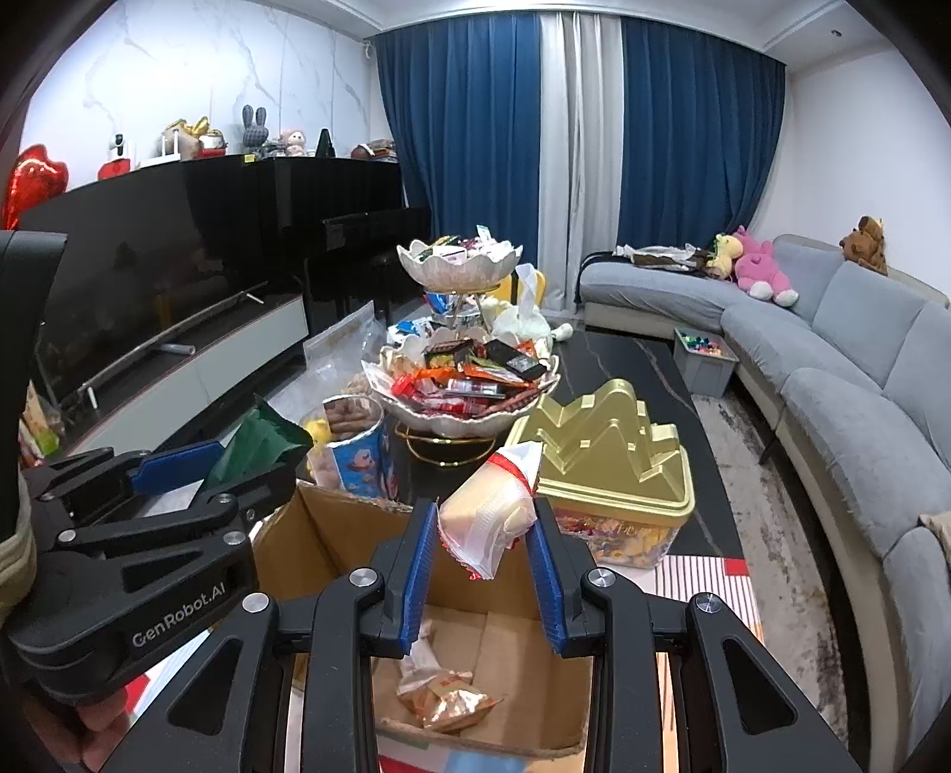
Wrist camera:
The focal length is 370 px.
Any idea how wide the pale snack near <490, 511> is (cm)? 2.5 centimetres.
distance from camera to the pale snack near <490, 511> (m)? 0.108 metres.
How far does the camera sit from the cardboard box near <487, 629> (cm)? 29.5 centimetres.
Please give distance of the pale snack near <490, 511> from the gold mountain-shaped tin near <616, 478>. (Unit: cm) 24.9 centimetres.
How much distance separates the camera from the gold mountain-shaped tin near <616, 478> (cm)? 32.2 centimetres.
